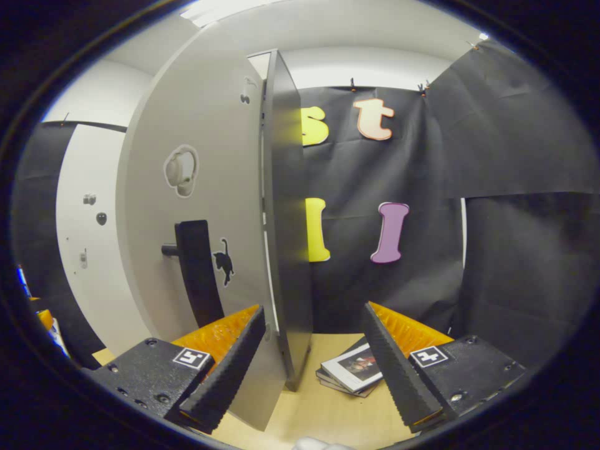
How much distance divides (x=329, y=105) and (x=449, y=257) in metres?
0.941

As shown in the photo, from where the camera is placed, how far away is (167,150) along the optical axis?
13.4 cm

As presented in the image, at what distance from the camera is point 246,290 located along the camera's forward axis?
10.05 inches

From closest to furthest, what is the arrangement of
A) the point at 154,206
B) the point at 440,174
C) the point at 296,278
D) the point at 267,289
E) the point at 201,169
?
the point at 154,206, the point at 201,169, the point at 267,289, the point at 296,278, the point at 440,174

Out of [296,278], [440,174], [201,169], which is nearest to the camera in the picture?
[201,169]

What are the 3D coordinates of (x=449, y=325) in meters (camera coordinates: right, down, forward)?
(0.715, 0.553, 0.642)

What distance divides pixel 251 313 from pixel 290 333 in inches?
11.26

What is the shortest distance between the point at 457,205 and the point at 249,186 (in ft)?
2.686

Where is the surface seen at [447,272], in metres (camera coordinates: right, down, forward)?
(0.635, 0.228, 0.667)

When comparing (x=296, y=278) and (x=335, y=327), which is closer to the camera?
(x=296, y=278)

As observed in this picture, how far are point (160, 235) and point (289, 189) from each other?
0.309 meters

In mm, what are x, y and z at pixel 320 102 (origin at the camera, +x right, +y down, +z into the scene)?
(87, -656, 777)

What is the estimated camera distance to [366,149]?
73.8 centimetres

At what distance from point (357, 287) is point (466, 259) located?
491 mm

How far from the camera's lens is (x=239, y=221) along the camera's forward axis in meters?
0.252

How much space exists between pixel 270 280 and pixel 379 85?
106.2 cm

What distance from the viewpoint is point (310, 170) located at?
80.2 centimetres

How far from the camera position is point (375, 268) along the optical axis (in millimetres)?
766

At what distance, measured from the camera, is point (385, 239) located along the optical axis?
2.447 ft

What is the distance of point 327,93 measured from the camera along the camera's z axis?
0.765 metres

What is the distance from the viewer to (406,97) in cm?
66.2

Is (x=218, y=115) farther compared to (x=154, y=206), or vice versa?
(x=218, y=115)
